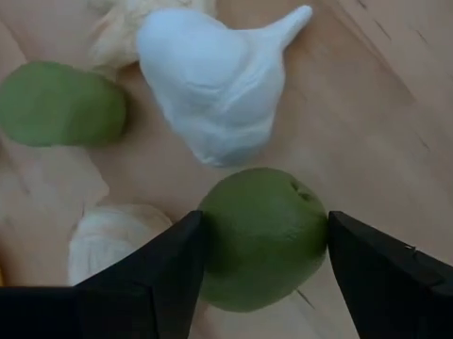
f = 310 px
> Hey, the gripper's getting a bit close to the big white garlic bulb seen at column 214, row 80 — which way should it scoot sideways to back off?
Right
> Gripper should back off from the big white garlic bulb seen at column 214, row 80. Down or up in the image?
Down
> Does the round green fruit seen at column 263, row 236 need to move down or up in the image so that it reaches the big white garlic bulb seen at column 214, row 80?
Up
